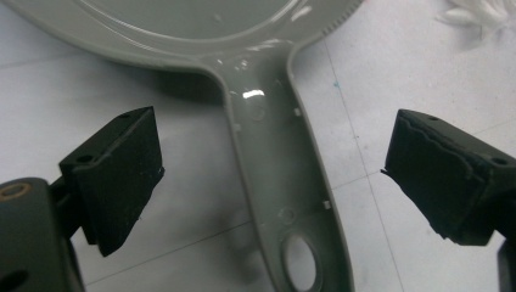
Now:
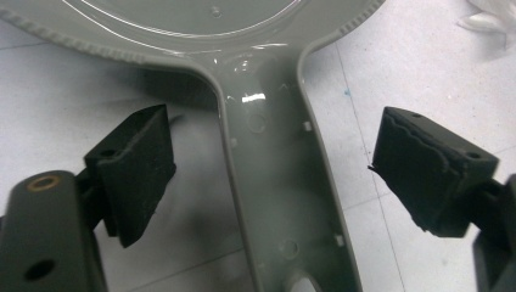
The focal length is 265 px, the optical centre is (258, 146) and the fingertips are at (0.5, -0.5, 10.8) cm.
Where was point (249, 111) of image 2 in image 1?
[249, 102]
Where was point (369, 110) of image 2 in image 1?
[356, 99]
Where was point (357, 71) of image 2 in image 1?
[344, 65]
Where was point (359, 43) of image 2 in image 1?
[345, 40]
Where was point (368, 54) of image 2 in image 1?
[353, 49]
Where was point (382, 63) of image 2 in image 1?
[367, 57]
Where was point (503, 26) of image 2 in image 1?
[476, 18]
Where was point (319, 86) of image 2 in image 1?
[311, 80]
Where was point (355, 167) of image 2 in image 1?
[346, 150]
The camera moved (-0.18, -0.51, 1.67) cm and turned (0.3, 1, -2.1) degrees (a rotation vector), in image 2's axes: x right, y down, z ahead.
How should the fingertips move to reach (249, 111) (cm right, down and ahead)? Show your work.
Match in image 1: (249, 102)
Lens distortion: small
With the camera's turn undone = (249, 102) rotated by (-0.3, -1, 2.1) degrees = (246, 103)
Shift in y = 103 - 111 = -8 px, too small to triangulate
Estimated depth ≈ 8.6 cm
Right of the camera = (x - centre x) · depth / focal length = (249 - 258) · 8.6 / 265 = -0.3 cm
Down from the camera = (y - centre y) · depth / focal length = (111 - 146) · 8.6 / 265 = -1.1 cm
From the fingertips = (right, down, depth) - fingertips = (-0.3, -1.1, 8.6) - (0.5, -0.5, 10.8) = (-0.8, -0.6, -2.2) cm
Between the fingers? maybe
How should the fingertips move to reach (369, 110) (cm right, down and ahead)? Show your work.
Match in image 1: (356, 99)
Lens distortion: small
With the camera's turn undone = (356, 99) rotated by (-0.3, -1, 2.1) degrees = (352, 104)
Shift in x = 352 - 369 = -17 px
Pixels from centre = 352 - 258 = 94 px
Depth = (focal length · move right - pixels from centre · move ahead) / shift = (265 · (-0.18) - 94 · 1.67) / (-17) = (-47.7 - 156.98) / (-17) = -204.68 / (-17) = 12.0 cm
Right of the camera = (x - centre x) · depth / focal length = (369 - 258) · 12.0 / 265 = 5.0 cm
Down from the camera = (y - centre y) · depth / focal length = (110 - 146) · 12.0 / 265 = -1.6 cm
From the fingertips = (right, down, depth) - fingertips = (5.0, -1.6, 12.0) - (0.5, -0.5, 10.8) = (4.5, -1.1, 1.2) cm
Between the fingers? no
